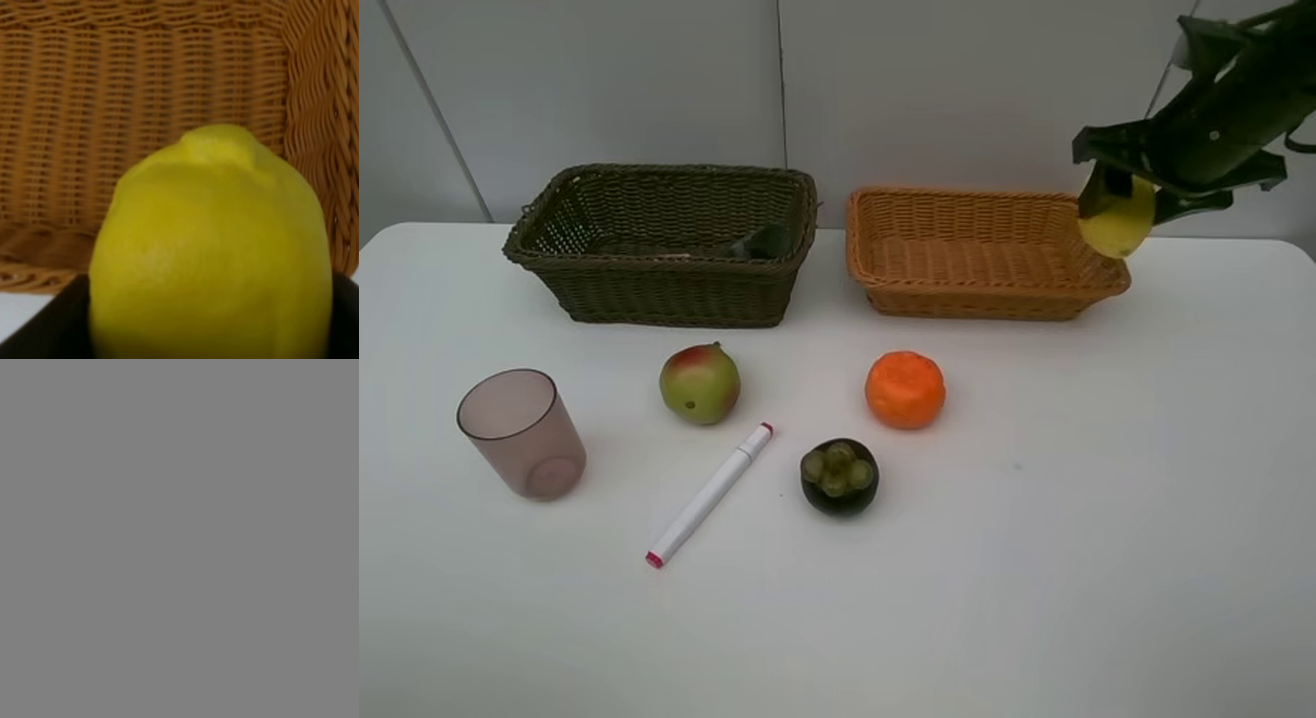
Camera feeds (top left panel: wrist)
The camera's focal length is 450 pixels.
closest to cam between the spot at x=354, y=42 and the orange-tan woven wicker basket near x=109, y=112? spot at x=354, y=42
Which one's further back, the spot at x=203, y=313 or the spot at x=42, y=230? spot at x=42, y=230
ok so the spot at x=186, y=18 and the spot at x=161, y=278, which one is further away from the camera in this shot spot at x=186, y=18
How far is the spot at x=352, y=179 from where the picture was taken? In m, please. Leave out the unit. 0.208
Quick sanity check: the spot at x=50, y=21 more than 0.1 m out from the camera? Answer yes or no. Yes
